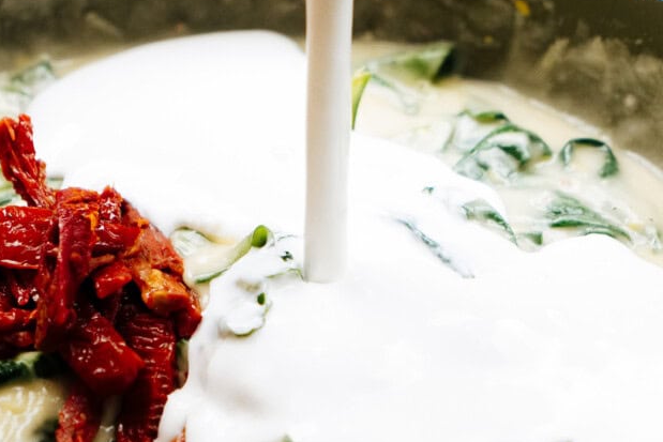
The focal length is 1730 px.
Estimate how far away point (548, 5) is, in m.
0.52
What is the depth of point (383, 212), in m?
0.46
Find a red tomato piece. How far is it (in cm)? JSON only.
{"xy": [20, 159], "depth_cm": 45.7}
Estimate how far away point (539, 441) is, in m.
0.39
